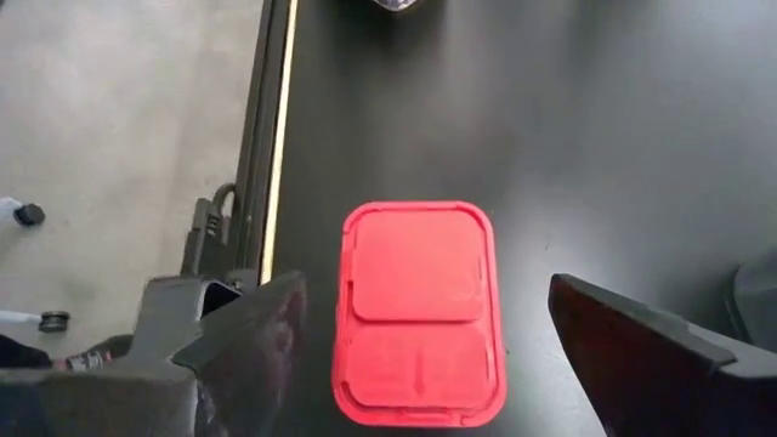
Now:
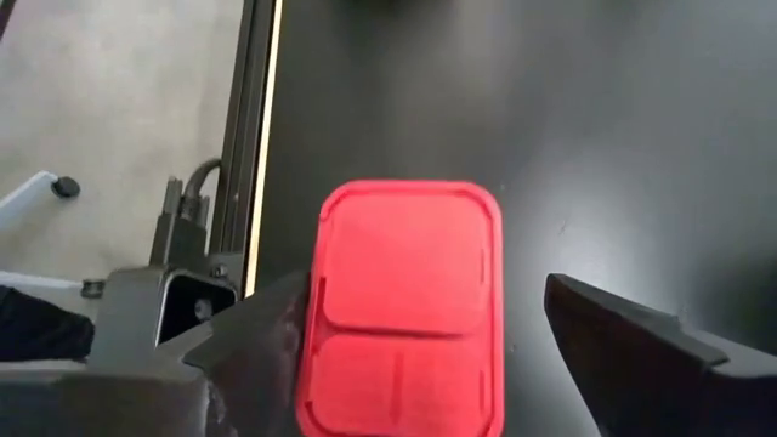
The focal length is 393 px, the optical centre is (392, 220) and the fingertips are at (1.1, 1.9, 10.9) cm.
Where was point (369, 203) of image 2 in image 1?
[386, 218]
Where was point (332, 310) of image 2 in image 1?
[360, 307]
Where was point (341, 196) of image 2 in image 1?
[361, 213]
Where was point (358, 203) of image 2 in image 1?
[377, 219]
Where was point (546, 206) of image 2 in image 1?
[530, 226]
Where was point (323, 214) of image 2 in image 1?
[346, 228]
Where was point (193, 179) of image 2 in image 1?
[215, 199]
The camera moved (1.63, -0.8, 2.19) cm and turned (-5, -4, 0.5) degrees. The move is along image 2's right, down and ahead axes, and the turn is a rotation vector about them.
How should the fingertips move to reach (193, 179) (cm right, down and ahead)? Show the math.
Same point in image 1: (215, 199)
Lens distortion: small
Corrected for the turn = (215, 199) rotated by (5, 4, -0.5) degrees = (245, 167)
Parallax in x = 245 - 193 = 52 px
Pixels from centre = 245 - 392 = -147 px
Depth = (focal length · move right - pixels from centre · move ahead) / parallax = (393 · 1.63 - (-147) · 2.19) / 52 = (640.59 - (-321.93)) / 52 = 962.52 / 52 = 18.5 cm
Right of the camera = (x - centre x) · depth / focal length = (193 - 392) · 18.5 / 393 = -9.4 cm
Down from the camera = (y - centre y) · depth / focal length = (179 - 220) · 18.5 / 393 = -1.9 cm
From the fingertips = (right, down, depth) - fingertips = (-9.4, -1.9, 18.5) - (1.1, 1.9, 10.9) = (-10.5, -3.8, 7.6) cm
Would the fingertips close on that exact spot? no
